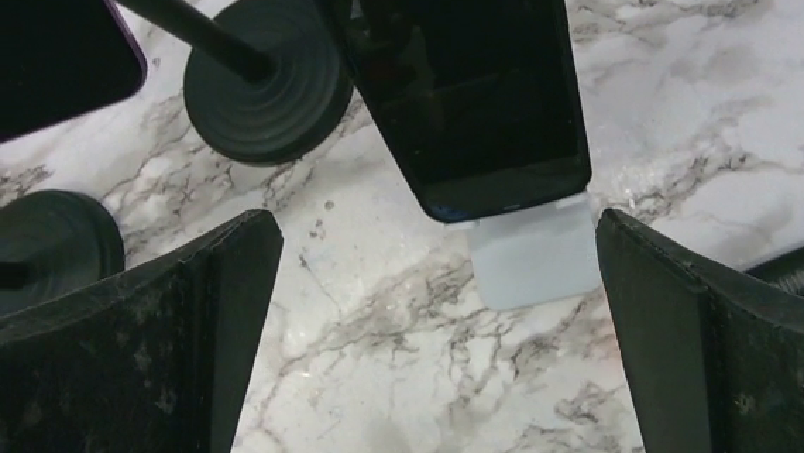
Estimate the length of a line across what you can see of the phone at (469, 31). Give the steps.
Physical size ≈ 7.4 cm
Endpoints: (350, 71), (563, 1)
Size in pixels = √((563 - 350)² + (71 - 1)²) = 224 px
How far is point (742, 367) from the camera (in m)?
0.074
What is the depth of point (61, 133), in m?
0.377
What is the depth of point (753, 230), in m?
0.273
